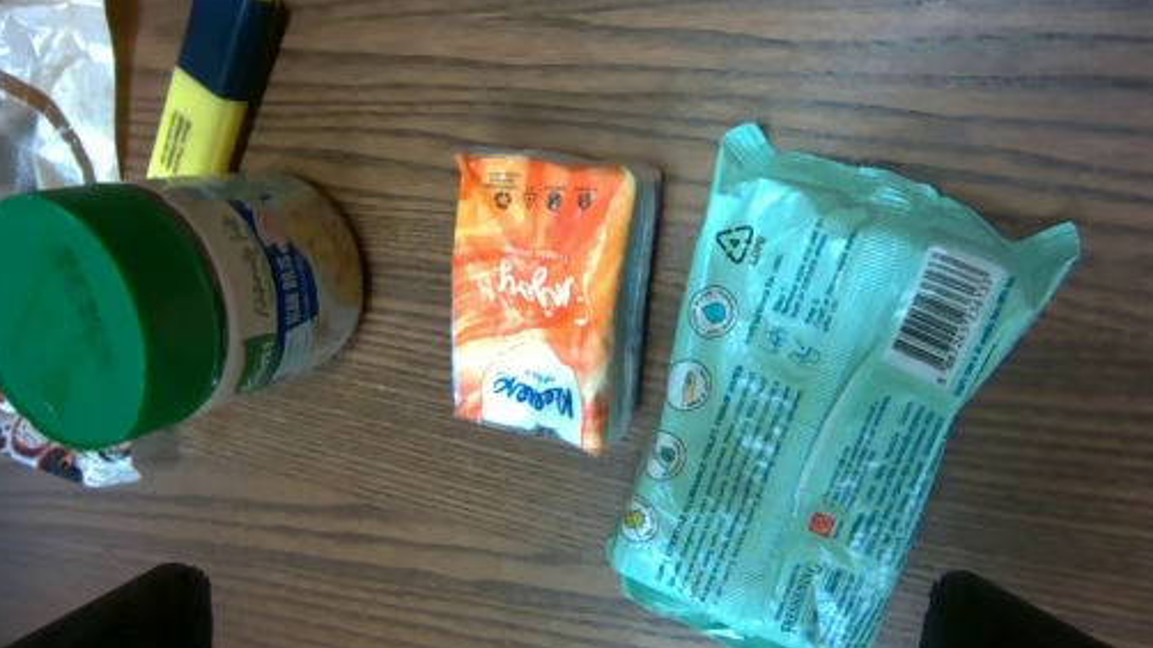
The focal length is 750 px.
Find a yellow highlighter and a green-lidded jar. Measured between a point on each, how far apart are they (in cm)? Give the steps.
Yellow highlighter: at (235, 26), depth ≈ 22.1 cm
Green-lidded jar: at (168, 290), depth ≈ 17.6 cm
Gap in the image plane ≈ 8.2 cm
Depth gap = 22.1 - 17.6 = 4.5 cm
Straight-line distance = √(gap in the image plane² + depth gap²) = √(8.2² + 4.5²) = 9.4 cm
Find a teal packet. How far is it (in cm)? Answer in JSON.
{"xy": [867, 299], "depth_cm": 16.7}
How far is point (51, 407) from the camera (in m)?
0.189
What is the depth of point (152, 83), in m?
0.260
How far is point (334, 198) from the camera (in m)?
0.241
